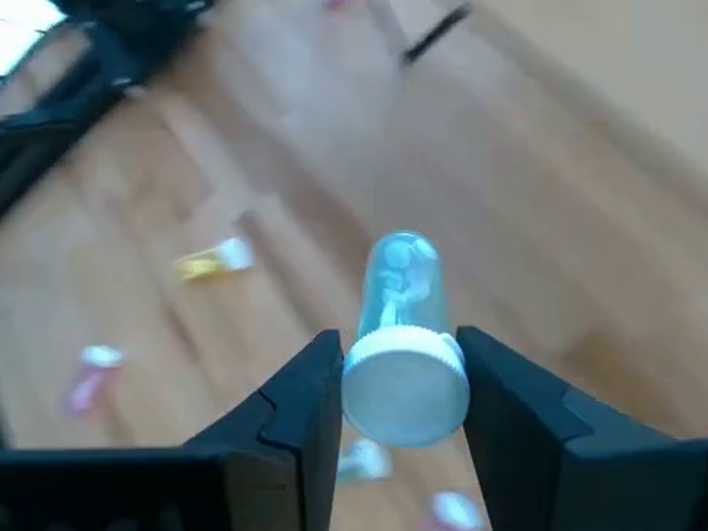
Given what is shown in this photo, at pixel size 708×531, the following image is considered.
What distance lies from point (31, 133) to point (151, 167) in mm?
134

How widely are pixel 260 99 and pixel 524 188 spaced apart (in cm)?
25.3

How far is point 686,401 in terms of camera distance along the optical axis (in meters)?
0.277

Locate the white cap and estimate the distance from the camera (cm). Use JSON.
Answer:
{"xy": [406, 396], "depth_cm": 8.8}

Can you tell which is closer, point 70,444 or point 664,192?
point 664,192

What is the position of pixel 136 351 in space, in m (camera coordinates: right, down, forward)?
(-0.196, 0.078, 0.431)

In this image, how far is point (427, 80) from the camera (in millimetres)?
373

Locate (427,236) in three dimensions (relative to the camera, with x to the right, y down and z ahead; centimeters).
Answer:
(5.4, -2.1, 35.0)

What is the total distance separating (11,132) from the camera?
1.554ft

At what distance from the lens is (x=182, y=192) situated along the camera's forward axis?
1.482 ft

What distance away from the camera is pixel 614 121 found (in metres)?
0.318

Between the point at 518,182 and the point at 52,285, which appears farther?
the point at 52,285

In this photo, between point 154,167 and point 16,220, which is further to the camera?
point 16,220

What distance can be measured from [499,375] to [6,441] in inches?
21.75

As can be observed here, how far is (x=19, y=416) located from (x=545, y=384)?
54.5cm

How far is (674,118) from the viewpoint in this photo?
30.7 cm

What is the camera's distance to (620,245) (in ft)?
0.995

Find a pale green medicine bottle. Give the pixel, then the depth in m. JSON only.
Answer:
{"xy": [403, 332], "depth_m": 0.088}

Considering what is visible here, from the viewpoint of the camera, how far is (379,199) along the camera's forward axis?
37.5cm
